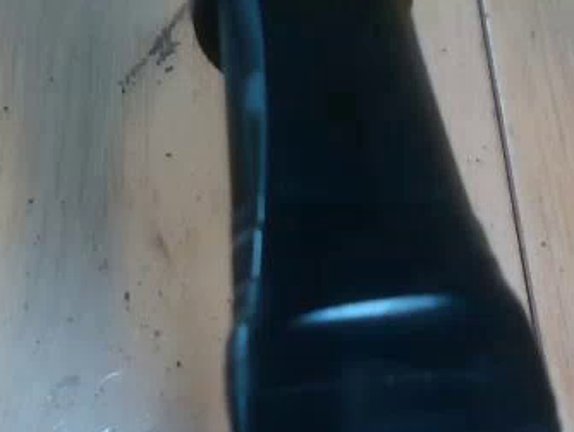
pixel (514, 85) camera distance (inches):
11.8
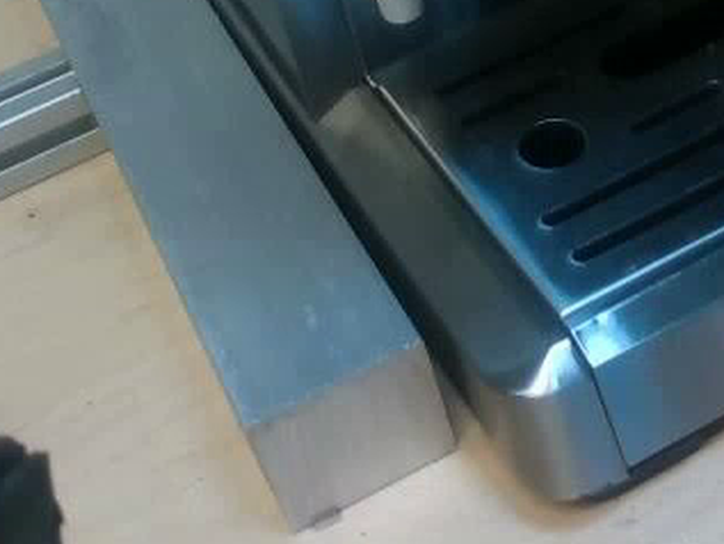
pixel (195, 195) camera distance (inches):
16.2
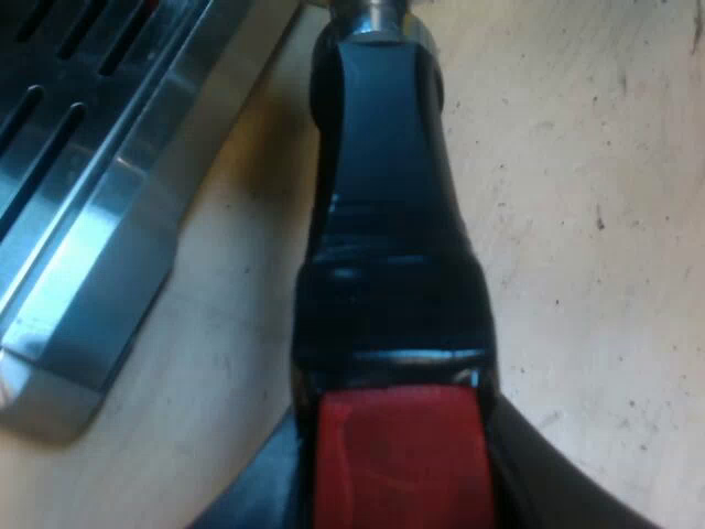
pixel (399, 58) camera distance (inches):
5.0
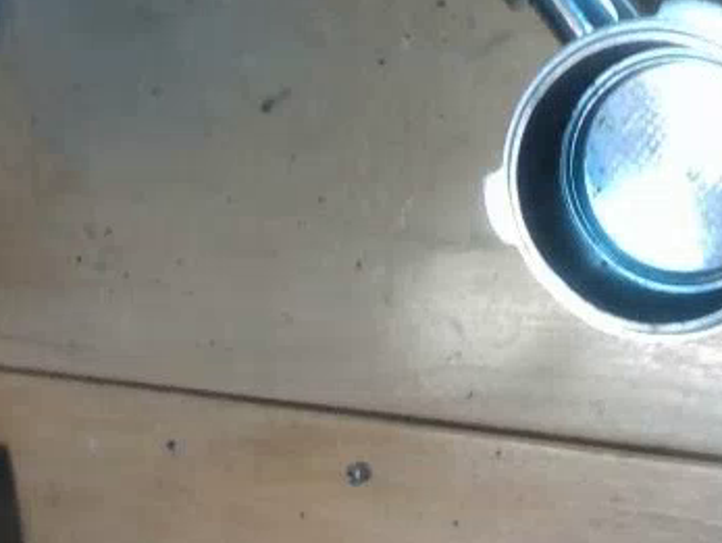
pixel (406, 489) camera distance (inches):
13.0
